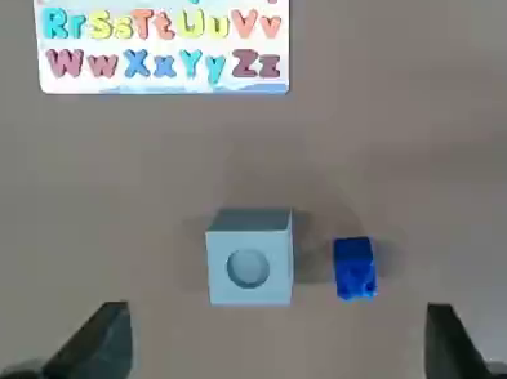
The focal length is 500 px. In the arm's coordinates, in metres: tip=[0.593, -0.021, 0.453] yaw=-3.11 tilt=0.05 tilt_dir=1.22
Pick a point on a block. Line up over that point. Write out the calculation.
Block: at (249, 245)
Where the gripper would land: (314, 126)
Error right in the picture ≈ -0.071 m
Error up in the picture ≈ -0.124 m
Picture right, in the arm's axes = (cos(yaw), sin(yaw)) = (cos(-3.11), sin(-3.11)) = (-1.000, -0.032)
Picture up, in the arm's axes = (-sin(yaw), cos(yaw)) = (0.032, -1.000)
Move = error right * picture right + error up * picture up = -0.071 * (-1.000, -0.032) + (-0.124) * (0.032, -1.000) = (0.067, 0.126) m
Goal = tip + move = (0.593, -0.021) + (0.067, 0.126) = (0.660, 0.105) m
Distance to move = sqrt(0.067^2 + 0.126^2) = 0.143 m
Lined up before the move (within 0.02 m)? 0.143 >= 0.02, so no
